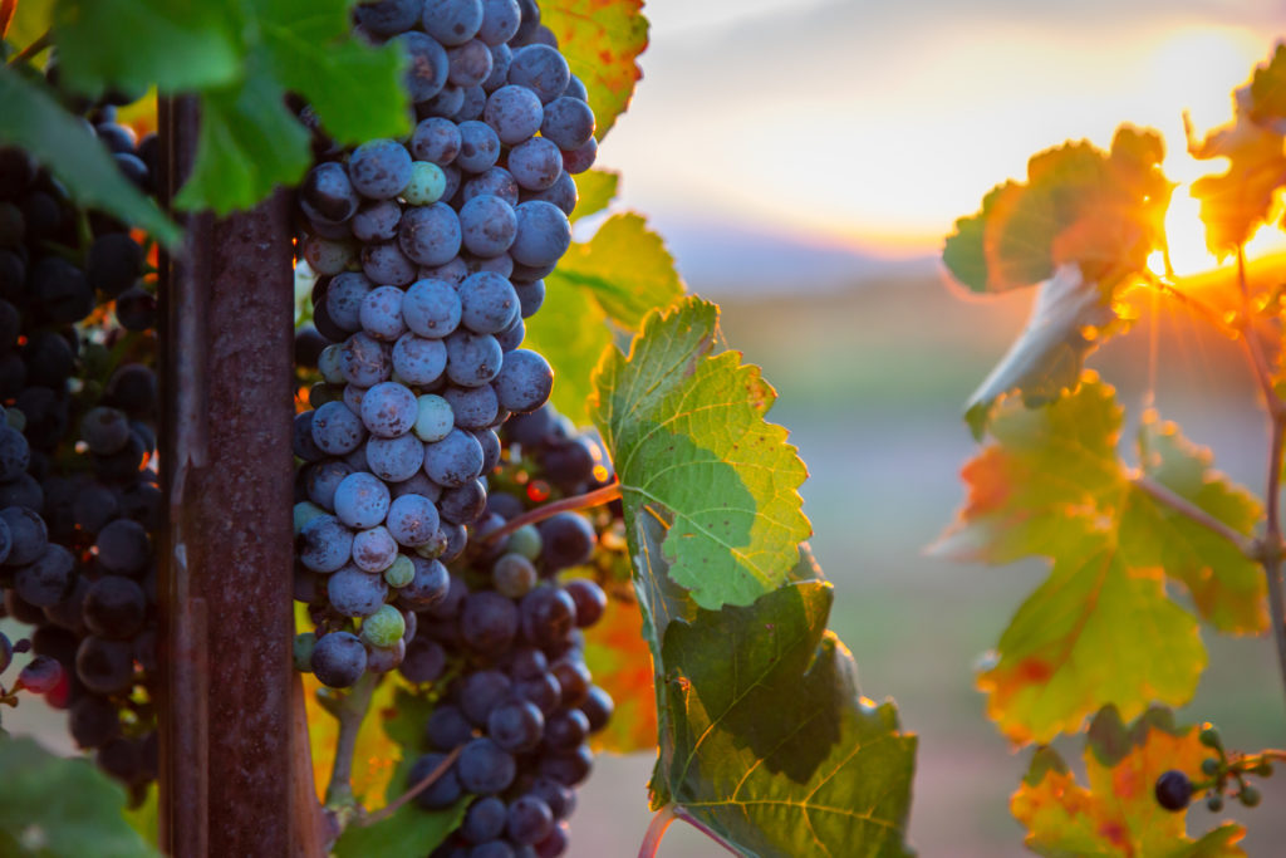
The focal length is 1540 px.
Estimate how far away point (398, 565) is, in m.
0.301
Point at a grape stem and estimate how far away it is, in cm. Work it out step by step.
Pixel: (555, 510)
Edge pixels: (482, 535), (621, 488)
Apparent span = √((621 − 482)² + (535 − 488)²) = 147 px
True span ≈ 3.3 cm
Distance = focal length × true span ÷ apparent span = 1540 × 3.3 ÷ 147 = 34.6 cm
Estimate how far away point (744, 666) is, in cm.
32.2
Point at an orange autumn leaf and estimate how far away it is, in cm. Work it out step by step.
Pixel: (623, 677)
Edge pixels: (613, 598), (632, 751)
Apparent span = √((632 − 613)² + (751 − 598)²) = 154 px
True span ≈ 4.3 cm
Distance = focal length × true span ÷ apparent span = 1540 × 4.3 ÷ 154 = 43.0 cm
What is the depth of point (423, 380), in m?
0.296
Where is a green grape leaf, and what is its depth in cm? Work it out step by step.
Pixel: (1100, 564)
Edge pixels: (1086, 373), (1128, 715)
Apparent span = √((1128 − 1086)² + (715 − 373)²) = 345 px
True span ≈ 10.2 cm
Distance = focal length × true span ÷ apparent span = 1540 × 10.2 ÷ 345 = 45.5 cm
